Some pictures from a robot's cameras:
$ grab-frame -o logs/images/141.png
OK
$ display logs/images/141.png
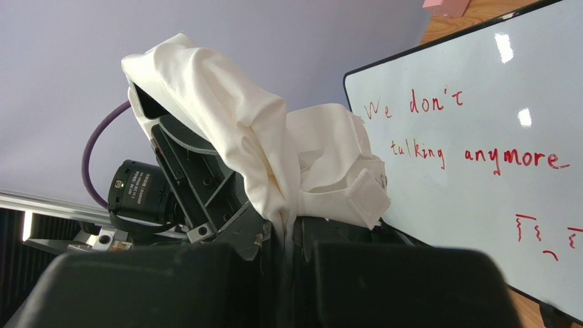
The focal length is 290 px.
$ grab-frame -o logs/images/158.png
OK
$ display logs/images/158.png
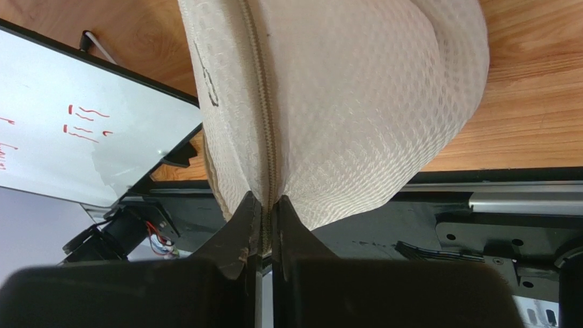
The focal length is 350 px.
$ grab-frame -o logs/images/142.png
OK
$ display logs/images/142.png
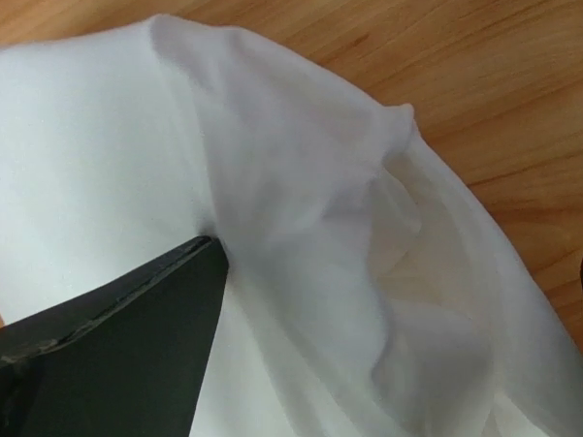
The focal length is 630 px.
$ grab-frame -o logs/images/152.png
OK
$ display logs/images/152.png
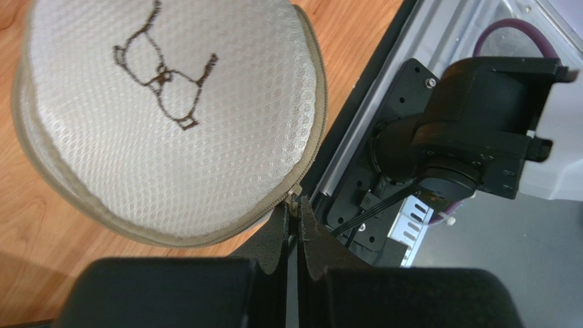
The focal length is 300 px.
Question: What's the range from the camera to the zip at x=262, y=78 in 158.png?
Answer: Along the camera's viewing axis, the zip at x=262, y=78 in 158.png is 11.7 centimetres out.

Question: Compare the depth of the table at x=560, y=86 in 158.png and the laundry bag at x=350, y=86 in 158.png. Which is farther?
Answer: Of the table at x=560, y=86 in 158.png and the laundry bag at x=350, y=86 in 158.png, the one sitting further away is the table.

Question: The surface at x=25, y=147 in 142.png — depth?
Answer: The distance from the camera to the surface at x=25, y=147 in 142.png comes out to 17.2 centimetres.

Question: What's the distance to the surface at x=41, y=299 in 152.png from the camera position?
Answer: Relative to the camera, the surface at x=41, y=299 in 152.png sits at a depth of 21.2 centimetres.

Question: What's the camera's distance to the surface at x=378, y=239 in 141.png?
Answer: The range from the camera to the surface at x=378, y=239 in 141.png is 57.9 centimetres.

